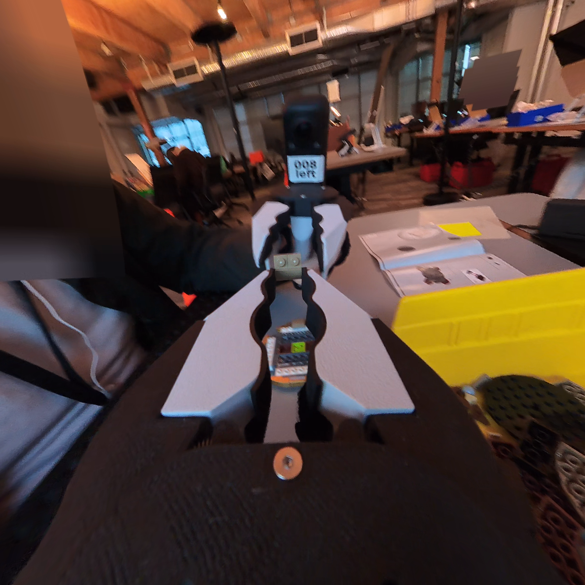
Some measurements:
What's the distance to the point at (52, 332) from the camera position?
Roughly 278 mm
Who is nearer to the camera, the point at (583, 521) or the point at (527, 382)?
The point at (583, 521)
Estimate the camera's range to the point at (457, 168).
Roughly 3219 mm
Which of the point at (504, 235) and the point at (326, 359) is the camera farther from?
The point at (504, 235)
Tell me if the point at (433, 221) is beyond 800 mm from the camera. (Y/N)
N
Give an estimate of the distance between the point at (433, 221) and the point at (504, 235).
Roughly 155 mm
